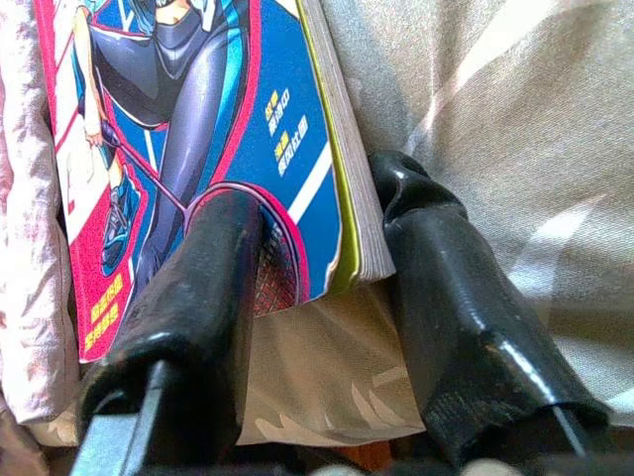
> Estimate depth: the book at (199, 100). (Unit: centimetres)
About 11.5 cm
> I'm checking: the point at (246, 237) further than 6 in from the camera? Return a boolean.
False
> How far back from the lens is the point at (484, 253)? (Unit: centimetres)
About 6.6 cm
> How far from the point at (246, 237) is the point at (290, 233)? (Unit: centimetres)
About 1.3 cm
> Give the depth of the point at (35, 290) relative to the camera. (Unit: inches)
About 7.6 in
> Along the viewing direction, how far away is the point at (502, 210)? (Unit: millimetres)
About 83 mm
